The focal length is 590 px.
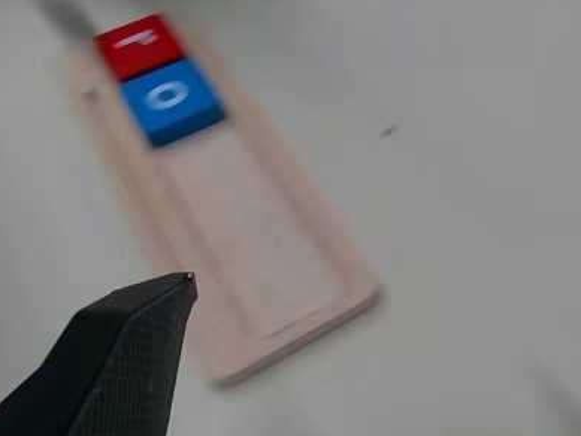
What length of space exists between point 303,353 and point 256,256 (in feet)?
0.119

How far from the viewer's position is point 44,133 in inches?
9.51

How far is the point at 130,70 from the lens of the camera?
241 millimetres

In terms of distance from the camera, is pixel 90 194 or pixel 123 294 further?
pixel 90 194

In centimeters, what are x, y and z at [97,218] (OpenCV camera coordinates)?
(-6.9, 0.0, 21.7)

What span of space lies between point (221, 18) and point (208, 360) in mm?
160

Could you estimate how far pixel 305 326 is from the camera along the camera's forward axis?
184 millimetres

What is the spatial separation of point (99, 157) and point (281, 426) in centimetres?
12.5

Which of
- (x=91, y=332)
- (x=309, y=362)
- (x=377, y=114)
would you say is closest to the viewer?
(x=91, y=332)

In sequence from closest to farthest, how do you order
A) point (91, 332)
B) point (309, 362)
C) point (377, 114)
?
point (91, 332)
point (309, 362)
point (377, 114)

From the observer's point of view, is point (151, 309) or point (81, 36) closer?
point (151, 309)

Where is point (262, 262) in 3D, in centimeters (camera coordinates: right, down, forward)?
(-0.9, 1.4, 19.7)

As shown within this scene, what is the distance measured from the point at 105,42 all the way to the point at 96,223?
0.083m

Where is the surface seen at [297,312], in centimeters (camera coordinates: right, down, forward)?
(0.2, 3.0, 18.6)

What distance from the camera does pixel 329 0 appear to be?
0.904 ft

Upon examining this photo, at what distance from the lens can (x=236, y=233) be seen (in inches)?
8.02

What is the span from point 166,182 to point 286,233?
0.049 metres

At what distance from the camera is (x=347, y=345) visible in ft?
0.602

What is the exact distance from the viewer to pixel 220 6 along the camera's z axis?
27.7 centimetres

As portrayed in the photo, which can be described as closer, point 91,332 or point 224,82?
point 91,332

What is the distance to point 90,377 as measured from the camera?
6.6 cm

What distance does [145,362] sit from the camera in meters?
0.080

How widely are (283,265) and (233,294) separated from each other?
0.019 m
